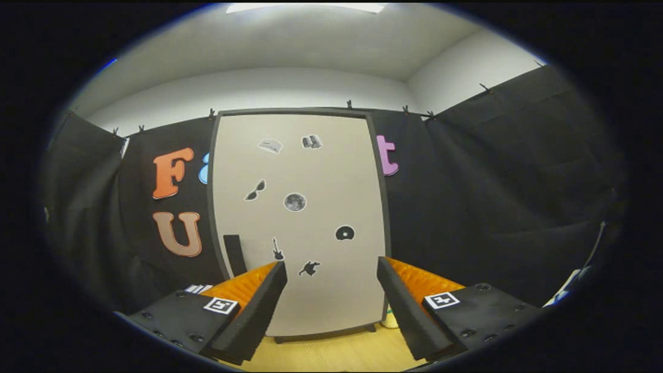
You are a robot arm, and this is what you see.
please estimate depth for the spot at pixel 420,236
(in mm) The spot at pixel 420,236 sits about 1149 millimetres away.
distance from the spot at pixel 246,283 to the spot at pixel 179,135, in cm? It comes to 118.8 centimetres.
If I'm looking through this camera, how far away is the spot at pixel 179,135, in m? 0.852 metres, roughly.
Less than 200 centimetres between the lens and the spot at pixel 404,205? yes
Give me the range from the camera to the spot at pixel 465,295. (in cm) 6.5 centimetres, roughly.
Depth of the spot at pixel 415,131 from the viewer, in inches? I'd estimate 48.8 inches.
